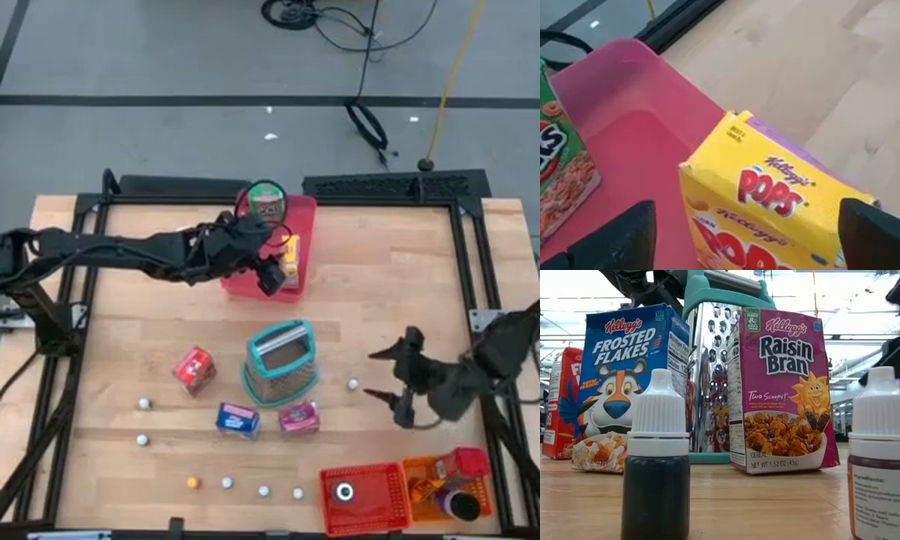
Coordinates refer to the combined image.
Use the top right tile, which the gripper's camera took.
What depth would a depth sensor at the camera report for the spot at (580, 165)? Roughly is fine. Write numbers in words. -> Two hundred fifty-eight millimetres
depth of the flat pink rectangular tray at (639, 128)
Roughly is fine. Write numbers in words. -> Three hundred eighteen millimetres
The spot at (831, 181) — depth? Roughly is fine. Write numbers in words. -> One hundred forty-six millimetres
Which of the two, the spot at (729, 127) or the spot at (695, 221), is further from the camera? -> The spot at (695, 221)
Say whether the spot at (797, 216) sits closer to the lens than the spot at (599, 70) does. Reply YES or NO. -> YES
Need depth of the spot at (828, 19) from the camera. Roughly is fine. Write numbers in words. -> Three hundred ninety-three millimetres
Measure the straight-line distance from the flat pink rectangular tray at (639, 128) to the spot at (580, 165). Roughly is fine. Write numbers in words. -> Seventy millimetres
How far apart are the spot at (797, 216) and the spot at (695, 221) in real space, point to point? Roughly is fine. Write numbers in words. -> Sixty-six millimetres
